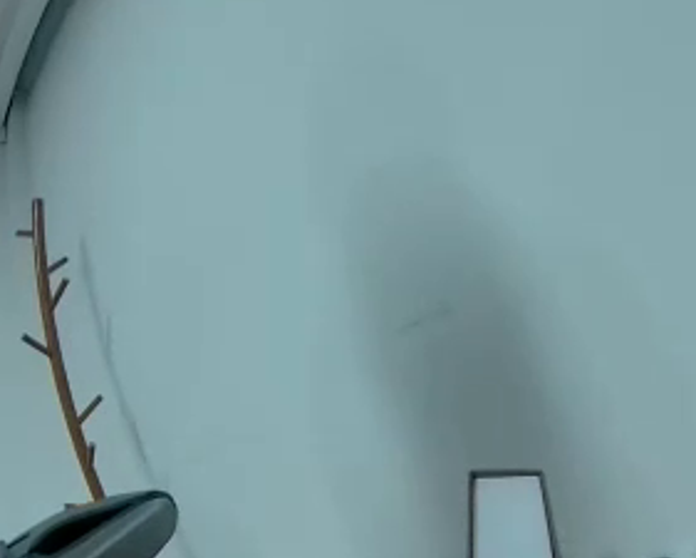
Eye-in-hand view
[request] How far off is the point at column 682, row 130 from whoever took this picture? A rough figure will do. Use a full sentence.
[reply] The range from the camera to the point at column 682, row 130 is 291 mm.
[request] which is deeper the point at column 528, row 405 or the point at column 375, row 274
Use a full sentence.
[reply] Checking the point at column 528, row 405 against the point at column 375, row 274, the farther from the camera turns out to be the point at column 375, row 274.
[request] Distance of the point at column 256, row 425 relative to the point at column 375, row 274? A rough figure will do. Reply in plain English.
[reply] Straight-line distance, the point at column 375, row 274 to the point at column 256, row 425: 388 mm.
